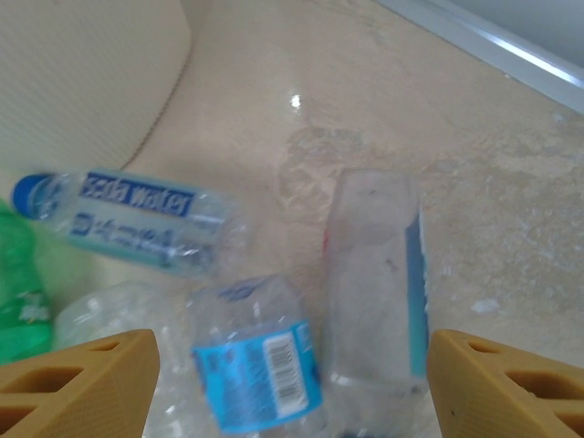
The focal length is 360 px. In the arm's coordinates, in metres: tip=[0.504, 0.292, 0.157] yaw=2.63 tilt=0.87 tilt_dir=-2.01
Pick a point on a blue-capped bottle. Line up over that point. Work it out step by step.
Blue-capped bottle: pixel (177, 228)
Where the gripper would land: (307, 355)
Offset right in the picture ≈ -0.070 m
Offset up in the picture ≈ 0.066 m
Picture right, in the arm's axes = (cos(yaw), sin(yaw)) = (cos(2.63), sin(2.63)) = (-0.872, 0.490)
Picture up, in the arm's axes = (-sin(yaw), cos(yaw)) = (-0.490, -0.872)
Move = offset right × picture right + offset up × picture up = -0.070 × (-0.872, 0.490) + 0.066 × (-0.490, -0.872) = (0.029, -0.092) m
Goal = tip + move = (0.504, 0.292) + (0.029, -0.092) = (0.533, 0.200) m
Distance to move = √(0.029² + (-0.092)²) = 0.096 m
Lined up before moving (within 0.02 m)? 0.096 ≥ 0.02, so no
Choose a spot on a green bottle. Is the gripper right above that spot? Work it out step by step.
Green bottle: pixel (25, 312)
Where the gripper would land: (307, 355)
Offset right in the picture ≈ -0.171 m
Offset up in the picture ≈ 0.024 m
Picture right, in the arm's axes = (cos(yaw), sin(yaw)) = (cos(2.63), sin(2.63)) = (-0.872, 0.490)
Picture up, in the arm's axes = (-sin(yaw), cos(yaw)) = (-0.490, -0.872)
Move = offset right × picture right + offset up × picture up = -0.171 × (-0.872, 0.490) + 0.024 × (-0.490, -0.872) = (0.137, -0.105) m
Goal = tip + move = (0.504, 0.292) + (0.137, -0.105) = (0.641, 0.187) m
Distance to move = √(0.137² + (-0.105)²) = 0.173 m
Lined up (within 0.02 m)? 0.173 ≥ 0.02, so no
